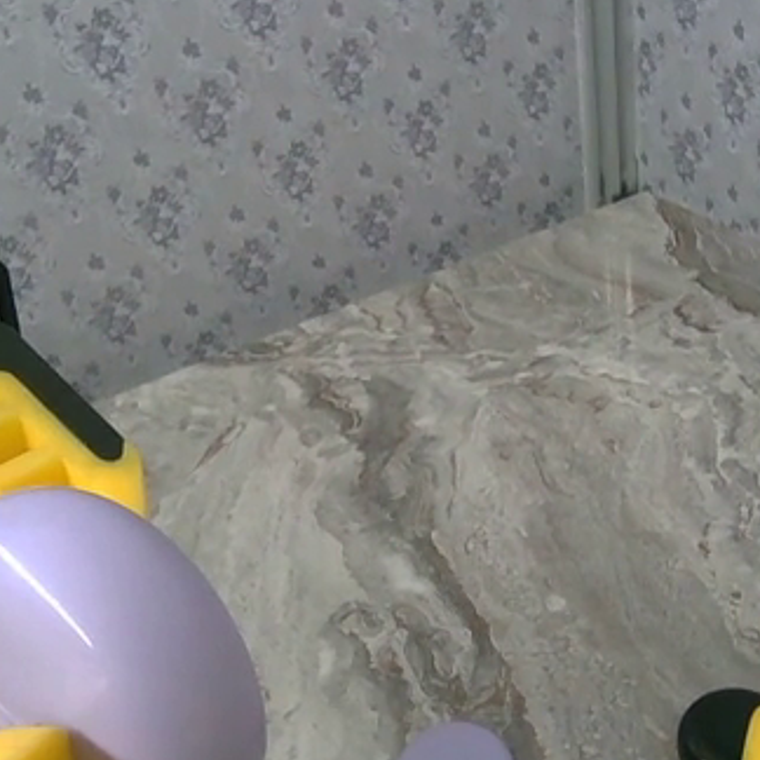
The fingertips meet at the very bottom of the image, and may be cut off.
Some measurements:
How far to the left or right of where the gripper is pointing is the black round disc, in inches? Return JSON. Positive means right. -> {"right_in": 4.9}
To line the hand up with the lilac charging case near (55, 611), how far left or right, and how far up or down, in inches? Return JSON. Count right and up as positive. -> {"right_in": -1.4, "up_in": 0.6}
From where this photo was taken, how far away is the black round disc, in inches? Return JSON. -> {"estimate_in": 14.2}
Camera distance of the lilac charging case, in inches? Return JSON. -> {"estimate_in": 3.5}
